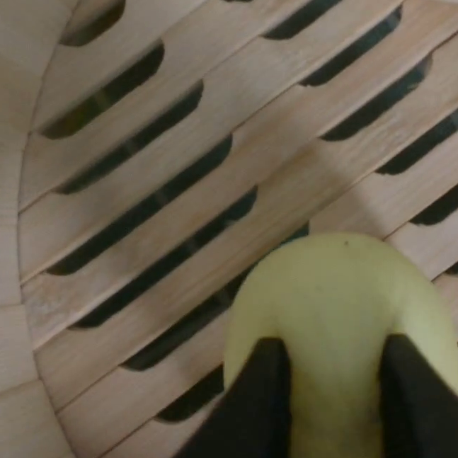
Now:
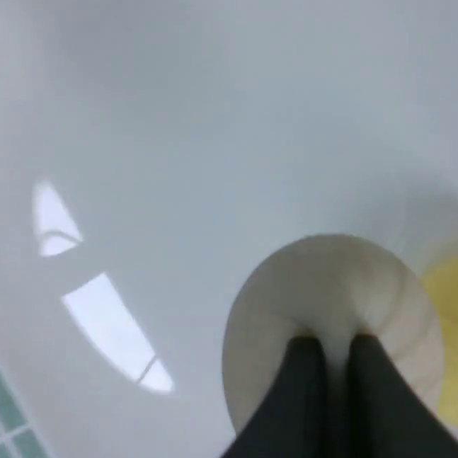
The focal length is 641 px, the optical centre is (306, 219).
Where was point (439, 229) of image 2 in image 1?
out of view
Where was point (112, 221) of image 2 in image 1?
out of view
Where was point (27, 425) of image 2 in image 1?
out of view
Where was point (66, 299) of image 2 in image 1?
out of view
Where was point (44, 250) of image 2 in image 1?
out of view
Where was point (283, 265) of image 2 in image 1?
moved
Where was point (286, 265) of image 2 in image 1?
moved
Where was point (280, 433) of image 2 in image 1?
on the gripper
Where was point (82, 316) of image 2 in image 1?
out of view
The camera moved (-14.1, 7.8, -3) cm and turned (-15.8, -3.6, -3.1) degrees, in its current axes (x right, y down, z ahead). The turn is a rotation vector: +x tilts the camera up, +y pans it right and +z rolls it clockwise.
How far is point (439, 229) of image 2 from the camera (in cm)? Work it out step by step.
Same point in image 1: out of view, so can't triangulate
Depth ≈ 22.8 cm
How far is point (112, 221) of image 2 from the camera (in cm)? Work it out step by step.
Same point in image 1: out of view, so can't triangulate
Depth ≈ 24.1 cm
